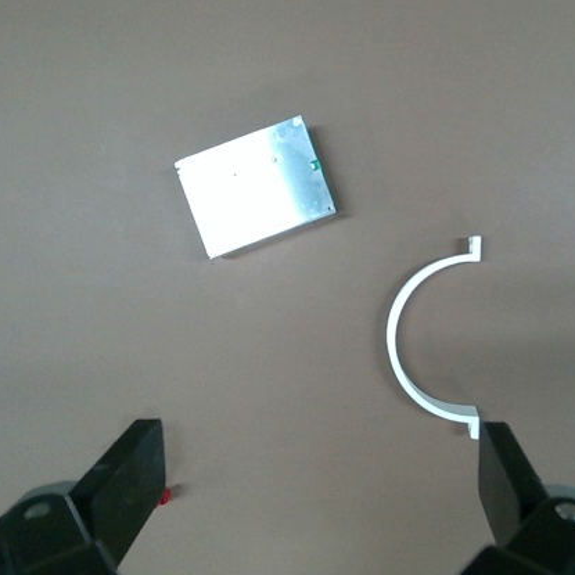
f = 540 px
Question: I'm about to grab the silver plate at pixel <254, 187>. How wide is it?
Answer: 12.9 cm.

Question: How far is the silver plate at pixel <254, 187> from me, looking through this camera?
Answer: 51.2 cm.

